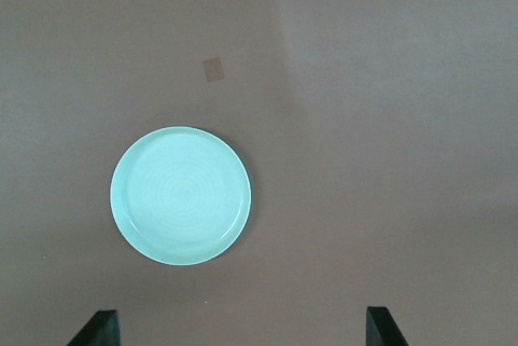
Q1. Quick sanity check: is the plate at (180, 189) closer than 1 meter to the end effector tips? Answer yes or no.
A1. yes

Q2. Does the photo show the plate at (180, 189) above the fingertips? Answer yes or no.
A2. yes

